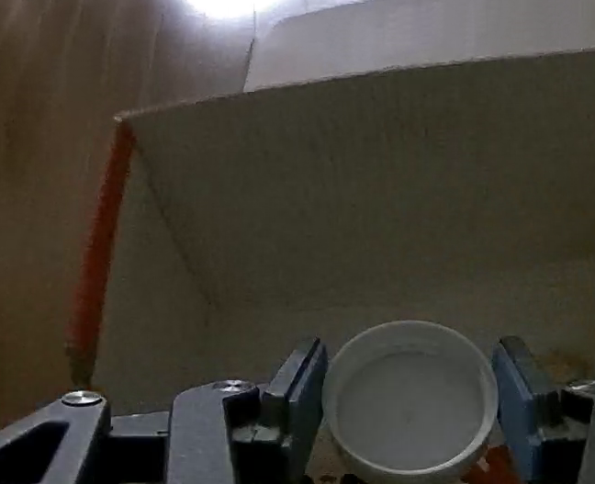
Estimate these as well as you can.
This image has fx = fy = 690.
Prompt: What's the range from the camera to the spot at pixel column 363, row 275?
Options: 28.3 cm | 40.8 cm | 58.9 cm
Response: 28.3 cm

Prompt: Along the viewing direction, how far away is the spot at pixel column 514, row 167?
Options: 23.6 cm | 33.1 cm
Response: 23.6 cm

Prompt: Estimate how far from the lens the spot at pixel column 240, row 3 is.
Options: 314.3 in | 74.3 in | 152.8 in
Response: 74.3 in

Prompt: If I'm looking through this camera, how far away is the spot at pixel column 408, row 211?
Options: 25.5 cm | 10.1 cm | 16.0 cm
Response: 25.5 cm

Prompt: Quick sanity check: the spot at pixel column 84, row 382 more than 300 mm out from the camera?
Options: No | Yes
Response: No

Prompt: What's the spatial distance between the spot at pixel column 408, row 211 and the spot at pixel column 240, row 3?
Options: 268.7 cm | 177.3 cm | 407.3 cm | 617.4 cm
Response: 177.3 cm

